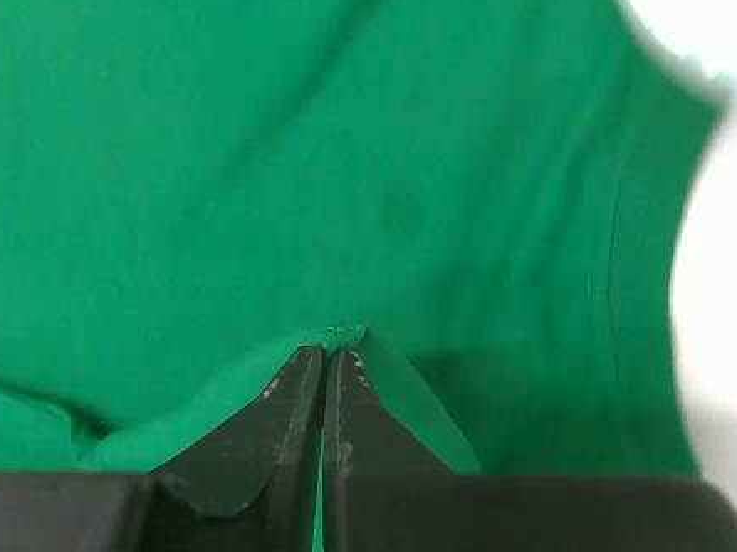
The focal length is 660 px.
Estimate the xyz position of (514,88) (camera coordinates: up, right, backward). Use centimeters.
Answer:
(6.4, 4.9, -22.6)

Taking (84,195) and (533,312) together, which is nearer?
(533,312)

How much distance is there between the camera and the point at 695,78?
0.201m

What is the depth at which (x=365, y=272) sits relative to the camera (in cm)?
25.2

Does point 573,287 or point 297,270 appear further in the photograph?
point 297,270

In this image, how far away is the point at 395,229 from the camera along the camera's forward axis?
0.247m

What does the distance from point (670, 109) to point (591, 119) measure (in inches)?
0.93

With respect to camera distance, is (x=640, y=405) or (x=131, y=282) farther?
(x=131, y=282)

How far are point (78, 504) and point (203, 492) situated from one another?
4.1cm

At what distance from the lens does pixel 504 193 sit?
9.12 inches

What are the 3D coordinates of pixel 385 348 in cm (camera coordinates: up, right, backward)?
(-2.7, 0.6, -24.6)

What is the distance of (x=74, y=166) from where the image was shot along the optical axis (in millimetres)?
300

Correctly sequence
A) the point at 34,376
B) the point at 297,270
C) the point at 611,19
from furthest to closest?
the point at 34,376
the point at 297,270
the point at 611,19

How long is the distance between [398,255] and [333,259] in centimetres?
2.7

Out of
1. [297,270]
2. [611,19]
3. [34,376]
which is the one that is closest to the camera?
[611,19]

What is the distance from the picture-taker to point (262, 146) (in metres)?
0.265

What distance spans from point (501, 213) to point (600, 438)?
0.085m

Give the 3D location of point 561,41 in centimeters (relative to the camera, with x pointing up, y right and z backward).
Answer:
(7.7, 6.3, -21.8)

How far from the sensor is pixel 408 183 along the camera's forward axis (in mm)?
244

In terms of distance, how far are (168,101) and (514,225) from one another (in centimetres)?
15.5

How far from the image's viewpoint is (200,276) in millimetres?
280

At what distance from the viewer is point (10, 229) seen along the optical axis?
31.3cm

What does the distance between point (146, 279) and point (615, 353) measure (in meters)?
0.194
